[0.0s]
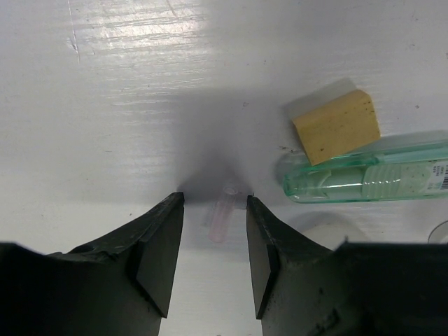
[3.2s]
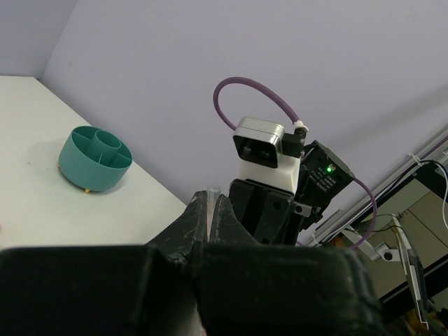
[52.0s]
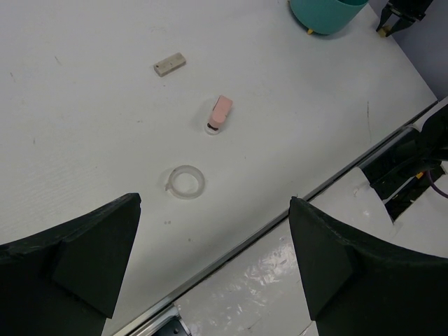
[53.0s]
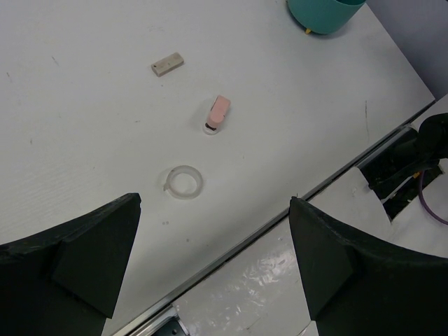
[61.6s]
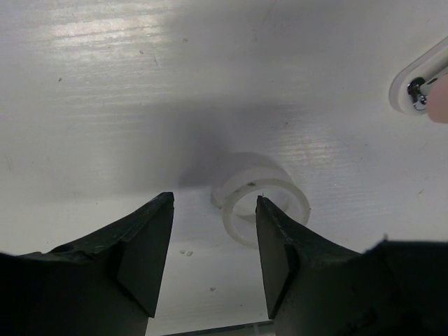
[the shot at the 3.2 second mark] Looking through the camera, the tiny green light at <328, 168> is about 0.293 metres away.
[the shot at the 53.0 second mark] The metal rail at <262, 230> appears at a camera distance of 0.437 metres.
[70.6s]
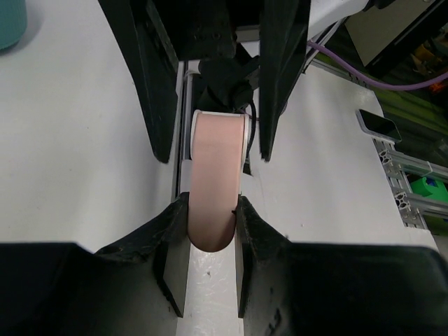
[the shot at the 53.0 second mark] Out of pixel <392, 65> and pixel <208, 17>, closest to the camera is pixel <208, 17>.
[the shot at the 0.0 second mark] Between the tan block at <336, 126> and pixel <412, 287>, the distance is 0.097 metres.
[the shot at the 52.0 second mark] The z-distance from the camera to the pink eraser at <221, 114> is 0.427 metres.
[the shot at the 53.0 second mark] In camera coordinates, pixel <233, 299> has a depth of 0.385 metres.
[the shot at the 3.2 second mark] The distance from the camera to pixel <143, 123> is 0.856 metres.
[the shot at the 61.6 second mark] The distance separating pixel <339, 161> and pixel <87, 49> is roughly 0.150 metres.
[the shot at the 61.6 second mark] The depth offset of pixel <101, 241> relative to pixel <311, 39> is -0.055 metres.
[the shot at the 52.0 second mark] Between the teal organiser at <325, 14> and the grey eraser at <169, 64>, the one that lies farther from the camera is the teal organiser.
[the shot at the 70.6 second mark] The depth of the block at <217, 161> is 0.126 metres.
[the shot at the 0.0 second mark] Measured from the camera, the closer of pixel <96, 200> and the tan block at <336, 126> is the tan block at <336, 126>.
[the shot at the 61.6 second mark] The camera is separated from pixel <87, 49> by 0.129 metres.
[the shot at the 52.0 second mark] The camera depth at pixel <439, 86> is 0.690 metres.
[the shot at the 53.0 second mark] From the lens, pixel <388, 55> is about 0.661 metres away.
